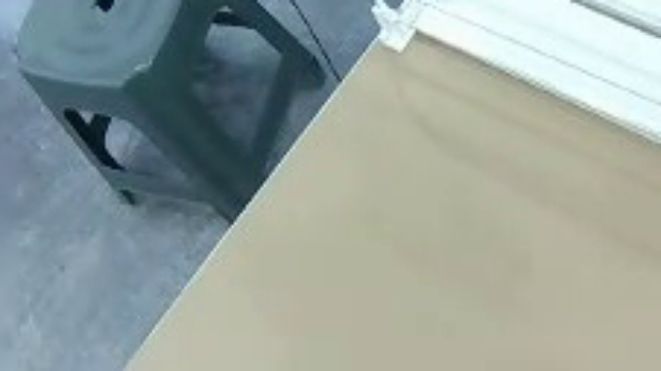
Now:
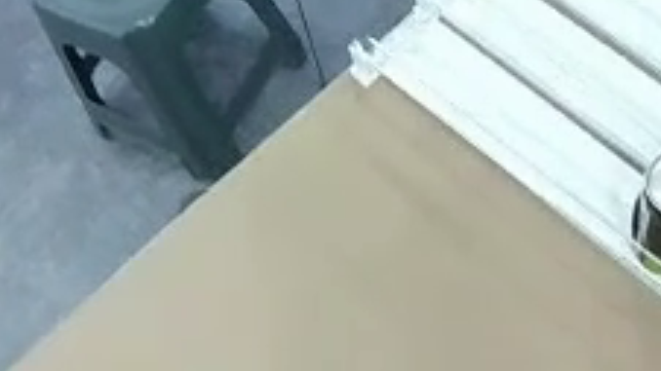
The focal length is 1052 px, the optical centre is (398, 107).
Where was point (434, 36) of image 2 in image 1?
out of view
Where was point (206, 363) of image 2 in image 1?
out of view
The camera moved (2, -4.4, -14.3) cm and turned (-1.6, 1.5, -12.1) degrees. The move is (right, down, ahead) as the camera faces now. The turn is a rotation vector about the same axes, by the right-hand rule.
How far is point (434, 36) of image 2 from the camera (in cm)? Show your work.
Same point in image 1: out of view, so can't triangulate
Depth by eye ≈ 88.3 cm
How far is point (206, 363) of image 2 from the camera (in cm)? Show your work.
Same point in image 1: out of view, so can't triangulate
Depth by eye ≈ 78.2 cm
